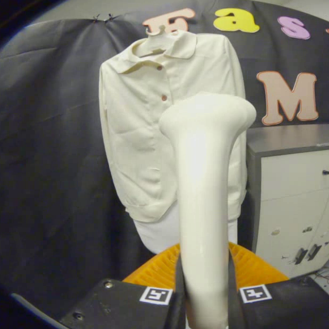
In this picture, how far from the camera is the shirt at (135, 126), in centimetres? 45.8 centimetres.
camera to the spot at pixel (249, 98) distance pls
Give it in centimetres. 65.3 centimetres.
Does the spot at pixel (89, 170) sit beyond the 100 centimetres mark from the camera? No.
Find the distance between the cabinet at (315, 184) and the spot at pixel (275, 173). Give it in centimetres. 15.2 centimetres.
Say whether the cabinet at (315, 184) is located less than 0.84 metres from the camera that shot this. Yes.
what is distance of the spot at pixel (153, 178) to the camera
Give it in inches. 19.2 inches.
